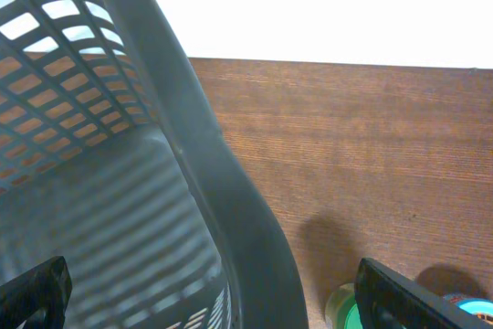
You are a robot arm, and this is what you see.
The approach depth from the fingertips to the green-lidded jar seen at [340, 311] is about one hundred thirteen millimetres.
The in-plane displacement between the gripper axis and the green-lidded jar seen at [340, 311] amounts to one hundred thirteen millimetres right and one hundred fifty-seven millimetres down.
